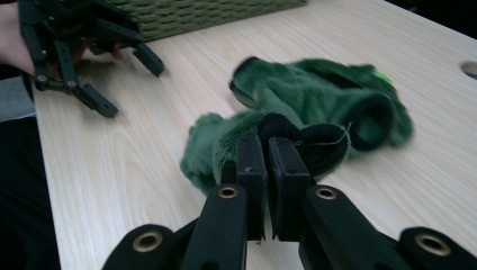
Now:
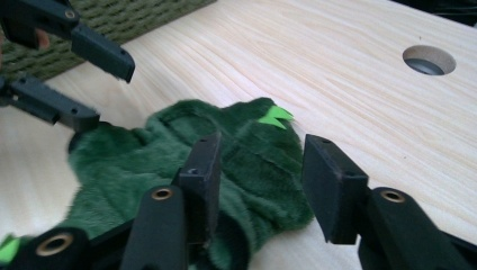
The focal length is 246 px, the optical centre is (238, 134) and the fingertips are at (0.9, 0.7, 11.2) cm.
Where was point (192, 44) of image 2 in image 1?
[290, 31]
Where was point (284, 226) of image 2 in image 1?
[393, 141]
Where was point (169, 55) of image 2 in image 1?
[273, 35]
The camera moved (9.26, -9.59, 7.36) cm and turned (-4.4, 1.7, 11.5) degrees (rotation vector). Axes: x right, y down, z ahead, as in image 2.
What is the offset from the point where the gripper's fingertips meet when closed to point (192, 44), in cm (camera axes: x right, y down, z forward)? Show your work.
In image 1: (290, 31)
Lens distortion: small
Corrected for the turn = (290, 31) rotated by (4.4, -1.7, -11.5) degrees = (260, 1)
Parallax in x = 260 - 192 = 68 px
Pixels from centre = 260 - 238 = 22 px
Depth = (focal length * move right - pixels from centre * move ahead) / parallax = (246 * 9.26 - 22 * 7.36) / 68 = (2277.96 - 161.92) / 68 = 2116.04 / 68 = 31.1 cm
Right of the camera: about -5.8 cm
Down from the camera: about -11.6 cm
From the fingertips = (right, down, depth) - fingertips = (-5.8, -11.6, 31.1) - (0.9, 0.7, 11.2) = (-6.7, -12.3, 19.9) cm
Between the fingers? no
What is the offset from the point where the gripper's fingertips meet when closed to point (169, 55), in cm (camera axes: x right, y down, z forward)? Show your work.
In image 1: (273, 35)
Lens distortion: small
Corrected for the turn = (273, 35) rotated by (4.4, -1.7, -11.5) degrees = (244, 8)
Parallax in x = 244 - 169 = 75 px
Pixels from centre = 244 - 238 = 6 px
Depth = (focal length * move right - pixels from centre * move ahead) / parallax = (246 * 9.26 - 6 * 7.36) / 75 = (2277.96 - 44.16) / 75 = 2233.8 / 75 = 29.8 cm
Right of the camera = (x - centre x) * depth / focal length = (169 - 238) * 29.8 / 246 = -8.4 cm
Down from the camera = (y - centre y) * depth / focal length = (55 - 134) * 29.8 / 246 = -9.6 cm
From the fingertips = (right, down, depth) - fingertips = (-8.4, -9.6, 29.8) - (0.9, 0.7, 11.2) = (-9.3, -10.3, 18.6) cm
Between the fingers? no
